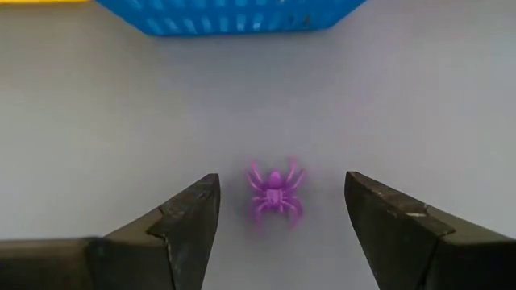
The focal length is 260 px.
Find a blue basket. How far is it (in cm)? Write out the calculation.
Position in the image: (162, 17)
Endpoints: (122, 18), (342, 18)
Span in pixels = 342 - 122 = 220 px
Real span: about 8.7 cm
Distance from the camera = focal length * real span / span in pixels = 260 * 8.7 / 220 = 10.3 cm
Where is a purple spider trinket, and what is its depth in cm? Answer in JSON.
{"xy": [275, 198], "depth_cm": 11.0}
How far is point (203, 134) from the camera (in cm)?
11.6
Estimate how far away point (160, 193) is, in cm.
11.2
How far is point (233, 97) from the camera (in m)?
0.118
